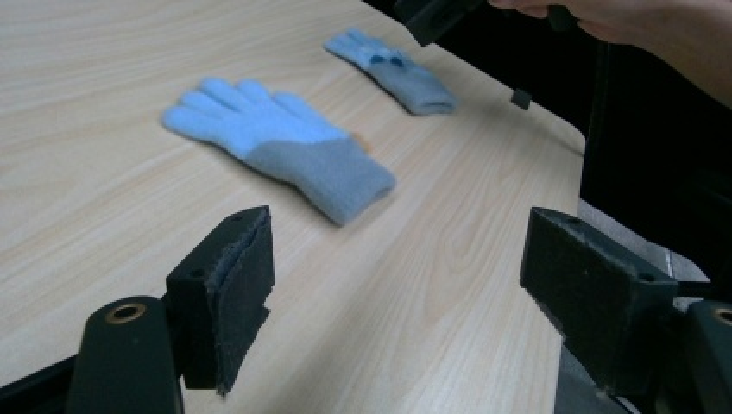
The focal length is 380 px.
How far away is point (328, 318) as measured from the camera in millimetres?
165

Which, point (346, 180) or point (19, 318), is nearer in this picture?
point (19, 318)

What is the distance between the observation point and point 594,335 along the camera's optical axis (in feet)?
0.239

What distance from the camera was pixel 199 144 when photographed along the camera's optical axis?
209 mm

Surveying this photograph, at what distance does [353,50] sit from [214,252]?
1.025 feet

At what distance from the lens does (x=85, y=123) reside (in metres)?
0.191

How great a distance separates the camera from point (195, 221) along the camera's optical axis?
0.175m

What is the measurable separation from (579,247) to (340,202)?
0.129 metres

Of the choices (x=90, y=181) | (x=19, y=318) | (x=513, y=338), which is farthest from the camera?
(x=513, y=338)

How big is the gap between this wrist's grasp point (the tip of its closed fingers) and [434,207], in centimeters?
13.3

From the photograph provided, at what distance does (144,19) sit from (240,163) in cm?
16.1

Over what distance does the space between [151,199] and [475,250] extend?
177mm

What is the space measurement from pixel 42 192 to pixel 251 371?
0.119m

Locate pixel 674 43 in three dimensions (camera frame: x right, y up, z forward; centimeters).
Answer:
(22.7, 12.1, 27.5)

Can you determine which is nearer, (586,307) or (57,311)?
(586,307)

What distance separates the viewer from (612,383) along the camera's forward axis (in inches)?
2.71

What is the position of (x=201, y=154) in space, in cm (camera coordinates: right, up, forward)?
(-9.0, 2.9, 20.4)

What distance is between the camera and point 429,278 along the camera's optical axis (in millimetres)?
199

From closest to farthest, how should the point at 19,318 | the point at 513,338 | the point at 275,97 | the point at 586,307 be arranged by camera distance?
the point at 586,307 → the point at 19,318 → the point at 513,338 → the point at 275,97

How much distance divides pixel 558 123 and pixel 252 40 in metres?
0.331

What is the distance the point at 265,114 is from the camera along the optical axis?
23.1 centimetres

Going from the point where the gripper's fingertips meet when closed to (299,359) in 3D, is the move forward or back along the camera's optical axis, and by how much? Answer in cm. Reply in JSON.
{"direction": "forward", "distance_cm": 3.5}

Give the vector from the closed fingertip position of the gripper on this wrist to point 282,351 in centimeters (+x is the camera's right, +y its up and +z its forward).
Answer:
(-4.3, -5.0, 3.5)

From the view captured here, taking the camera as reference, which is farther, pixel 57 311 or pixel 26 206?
pixel 26 206

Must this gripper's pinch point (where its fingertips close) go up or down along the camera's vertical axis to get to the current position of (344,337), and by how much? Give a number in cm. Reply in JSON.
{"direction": "down", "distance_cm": 4.8}

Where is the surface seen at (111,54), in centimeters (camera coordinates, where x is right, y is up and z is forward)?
(-16.1, 9.7, 23.5)

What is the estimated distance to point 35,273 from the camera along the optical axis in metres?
0.137
